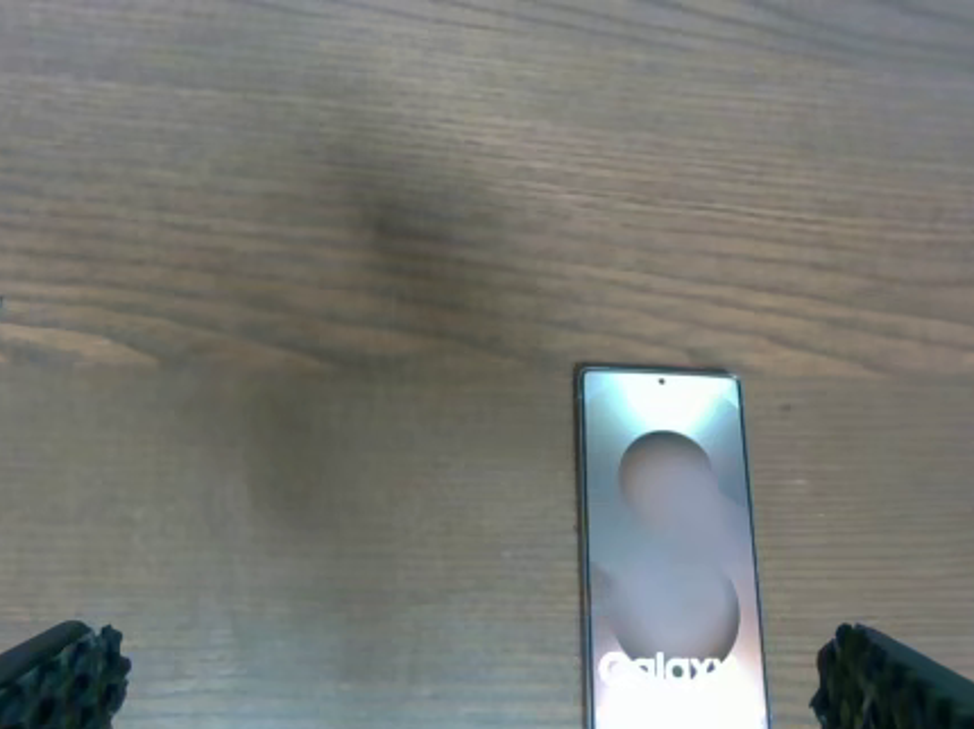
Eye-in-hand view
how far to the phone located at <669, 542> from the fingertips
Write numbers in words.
nine inches
